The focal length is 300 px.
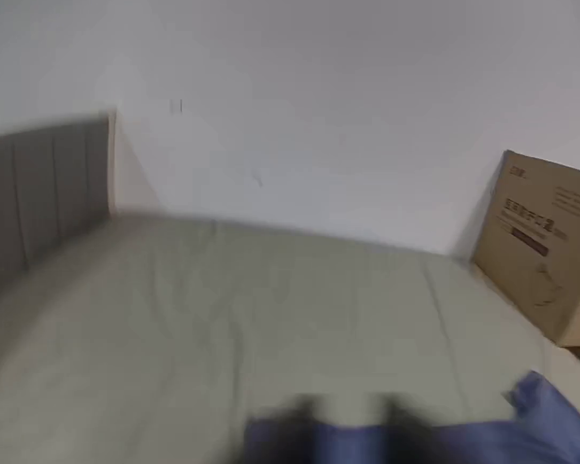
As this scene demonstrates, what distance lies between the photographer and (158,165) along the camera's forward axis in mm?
1107

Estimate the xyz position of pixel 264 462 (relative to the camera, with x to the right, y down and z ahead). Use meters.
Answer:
(-0.009, 0.057, 0.061)

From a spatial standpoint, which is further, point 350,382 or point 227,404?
point 350,382

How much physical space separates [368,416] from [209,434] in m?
0.248

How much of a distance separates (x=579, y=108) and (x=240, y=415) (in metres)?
1.654

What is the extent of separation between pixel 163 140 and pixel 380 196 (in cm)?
83.9

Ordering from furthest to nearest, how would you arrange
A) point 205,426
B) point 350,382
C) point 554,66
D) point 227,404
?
point 554,66
point 350,382
point 227,404
point 205,426

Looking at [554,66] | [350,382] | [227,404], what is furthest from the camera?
[554,66]

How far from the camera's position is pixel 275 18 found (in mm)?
920

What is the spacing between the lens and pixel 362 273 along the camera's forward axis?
37.60 inches

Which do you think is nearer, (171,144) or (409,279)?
(409,279)

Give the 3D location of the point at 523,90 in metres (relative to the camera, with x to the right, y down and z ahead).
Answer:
(0.883, -0.611, 0.891)

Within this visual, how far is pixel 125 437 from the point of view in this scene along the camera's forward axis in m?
0.334

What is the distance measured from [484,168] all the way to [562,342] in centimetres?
71.7

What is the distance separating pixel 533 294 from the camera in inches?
28.86

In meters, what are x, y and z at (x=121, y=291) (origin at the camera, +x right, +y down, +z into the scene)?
(-0.441, 0.137, 0.709)

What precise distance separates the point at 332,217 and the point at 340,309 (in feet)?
1.519

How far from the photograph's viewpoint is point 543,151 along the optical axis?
3.109 ft

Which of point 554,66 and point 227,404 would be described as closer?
point 227,404

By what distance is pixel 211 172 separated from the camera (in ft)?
3.612

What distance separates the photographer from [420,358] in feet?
1.808

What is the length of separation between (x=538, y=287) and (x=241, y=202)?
3.499 feet

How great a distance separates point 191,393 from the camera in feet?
1.425
